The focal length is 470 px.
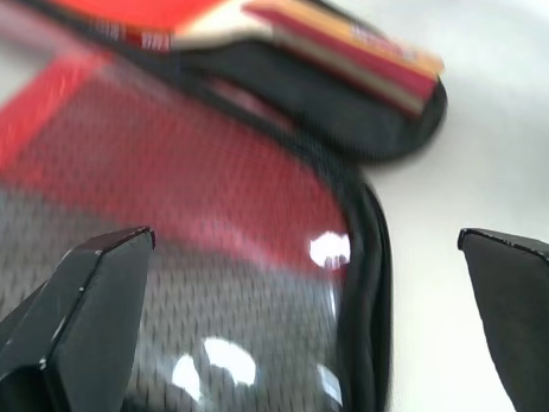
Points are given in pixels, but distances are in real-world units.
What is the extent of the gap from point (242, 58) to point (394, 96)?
3.16 inches

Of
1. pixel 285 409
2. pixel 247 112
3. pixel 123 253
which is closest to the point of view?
pixel 123 253

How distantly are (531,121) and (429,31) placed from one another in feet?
0.317

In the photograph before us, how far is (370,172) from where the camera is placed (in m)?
0.218

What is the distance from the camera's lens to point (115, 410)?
75mm

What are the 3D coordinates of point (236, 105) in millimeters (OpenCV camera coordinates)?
(-17, -46, 211)

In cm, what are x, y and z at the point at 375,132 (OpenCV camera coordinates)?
(4.9, -3.6, 22.8)

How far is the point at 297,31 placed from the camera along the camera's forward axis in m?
0.244

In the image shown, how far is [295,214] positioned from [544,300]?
0.111 metres

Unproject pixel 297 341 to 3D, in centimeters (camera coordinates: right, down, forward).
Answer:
(0.7, 4.2, 14.7)

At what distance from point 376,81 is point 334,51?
26 millimetres

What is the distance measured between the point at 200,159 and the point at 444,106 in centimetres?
14.9

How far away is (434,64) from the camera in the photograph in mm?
237

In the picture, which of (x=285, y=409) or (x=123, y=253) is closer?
(x=123, y=253)

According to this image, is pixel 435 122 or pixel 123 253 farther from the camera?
pixel 435 122

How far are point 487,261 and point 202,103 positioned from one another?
5.67 inches

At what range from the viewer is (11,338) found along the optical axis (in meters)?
0.061

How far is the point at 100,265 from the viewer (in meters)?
0.074

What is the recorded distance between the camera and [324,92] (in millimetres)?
239

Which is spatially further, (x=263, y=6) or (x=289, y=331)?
(x=263, y=6)

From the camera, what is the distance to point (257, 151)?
0.638 ft

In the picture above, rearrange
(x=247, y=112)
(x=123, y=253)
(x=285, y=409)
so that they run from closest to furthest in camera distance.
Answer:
(x=123, y=253)
(x=285, y=409)
(x=247, y=112)

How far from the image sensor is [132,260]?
0.287 feet
